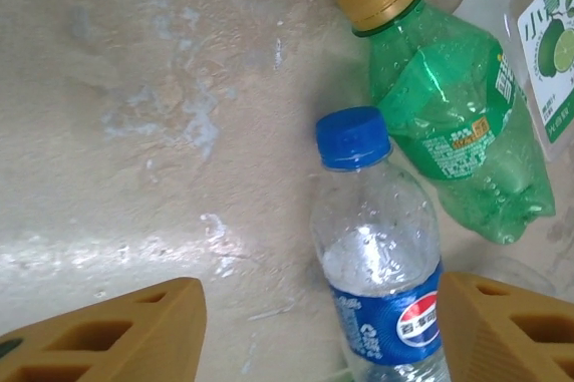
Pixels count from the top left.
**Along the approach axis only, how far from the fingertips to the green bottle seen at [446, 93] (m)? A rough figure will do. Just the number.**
0.08

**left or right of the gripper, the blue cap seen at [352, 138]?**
right

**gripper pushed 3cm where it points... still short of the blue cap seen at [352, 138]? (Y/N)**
Y

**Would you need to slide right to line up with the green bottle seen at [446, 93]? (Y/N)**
Y

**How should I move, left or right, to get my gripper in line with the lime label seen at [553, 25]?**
right

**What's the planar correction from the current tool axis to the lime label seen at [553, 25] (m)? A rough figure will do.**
right 0.12, up 0.04

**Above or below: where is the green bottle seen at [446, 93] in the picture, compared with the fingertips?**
above

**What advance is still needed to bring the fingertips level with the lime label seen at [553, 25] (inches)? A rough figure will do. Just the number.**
5

